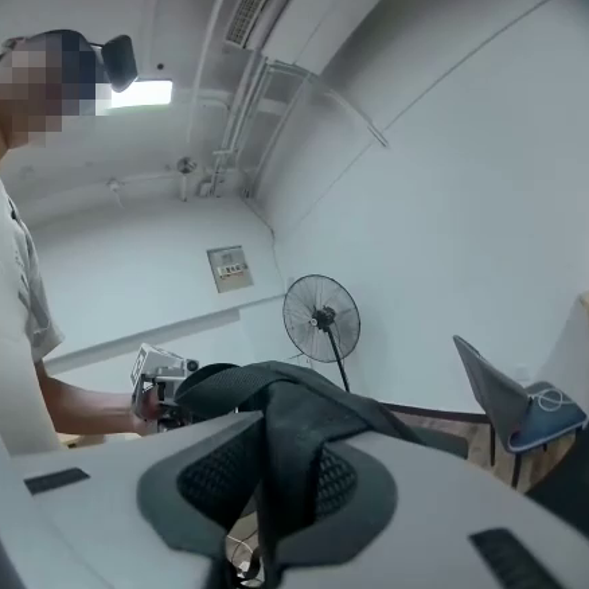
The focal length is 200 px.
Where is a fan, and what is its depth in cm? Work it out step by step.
Location: (319, 311)
Endpoints: (287, 289), (354, 347)
Apparent size = sqrt((354 - 287)^2 + (347 - 289)^2) = 89 px
True size: about 77.6 cm
Distance from the camera = focal length * true size / apparent size = 200 * 77.6 / 89 = 174.4 cm
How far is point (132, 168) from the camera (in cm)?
168.9
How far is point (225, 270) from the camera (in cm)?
237.2
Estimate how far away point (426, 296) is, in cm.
122.1
